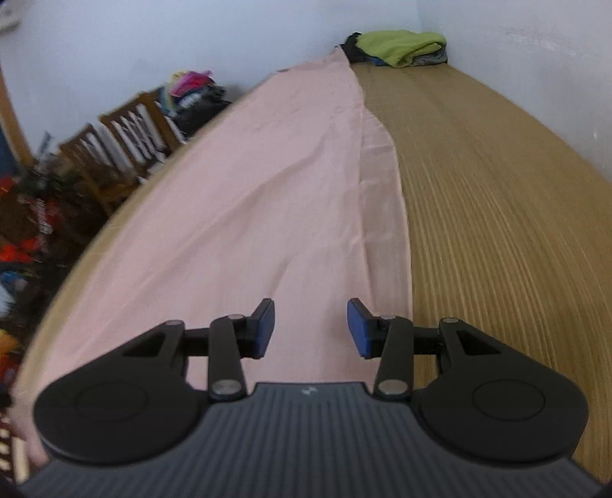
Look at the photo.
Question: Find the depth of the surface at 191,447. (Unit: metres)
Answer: About 0.042 metres

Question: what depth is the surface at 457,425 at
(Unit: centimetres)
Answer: About 4.5 centimetres

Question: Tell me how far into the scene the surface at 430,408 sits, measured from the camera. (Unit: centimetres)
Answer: About 5.1 centimetres

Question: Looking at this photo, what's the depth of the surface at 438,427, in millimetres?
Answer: About 46 millimetres

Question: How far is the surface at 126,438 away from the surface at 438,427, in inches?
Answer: About 2.5 inches

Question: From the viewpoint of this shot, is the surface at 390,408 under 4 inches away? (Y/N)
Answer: Y

